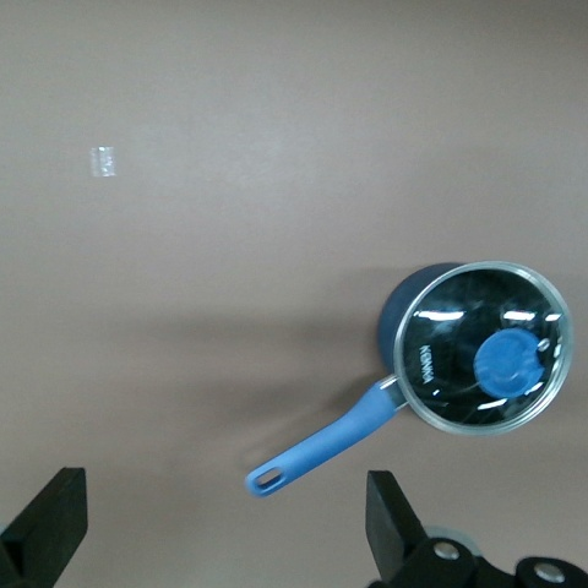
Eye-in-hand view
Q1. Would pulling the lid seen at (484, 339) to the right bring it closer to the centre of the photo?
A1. no

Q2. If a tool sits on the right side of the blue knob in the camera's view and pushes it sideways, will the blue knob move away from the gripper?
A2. no

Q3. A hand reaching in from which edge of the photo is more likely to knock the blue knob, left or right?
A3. right

